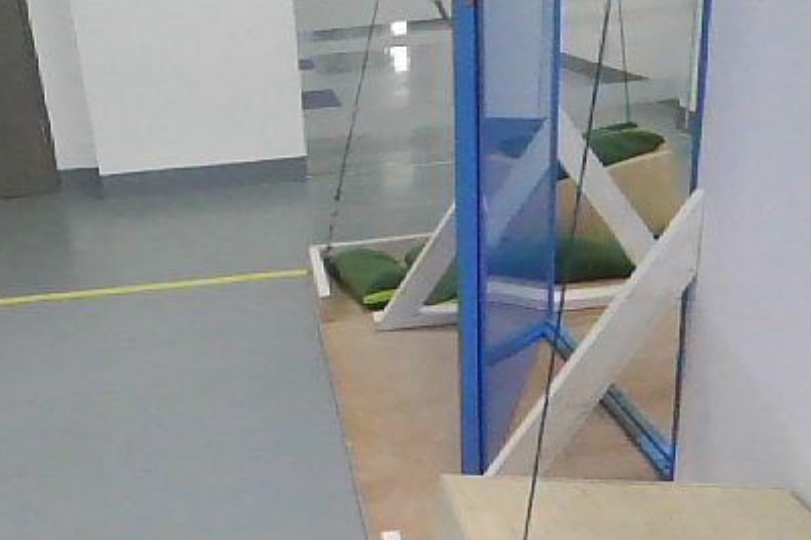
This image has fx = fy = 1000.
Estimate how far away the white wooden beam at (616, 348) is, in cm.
177.6
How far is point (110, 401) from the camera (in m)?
2.58
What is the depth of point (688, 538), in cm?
126.0
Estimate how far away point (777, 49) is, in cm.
133.6
